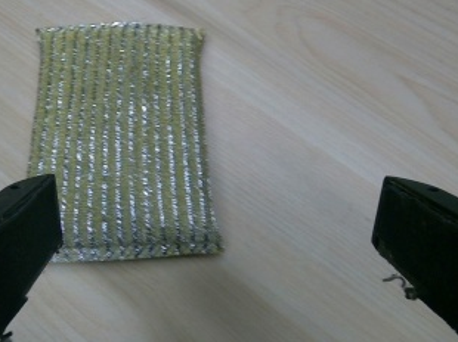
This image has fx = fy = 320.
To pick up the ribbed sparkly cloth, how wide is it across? I'd put it at 9.0 centimeters.
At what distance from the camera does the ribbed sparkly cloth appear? 16.2 centimeters or so.
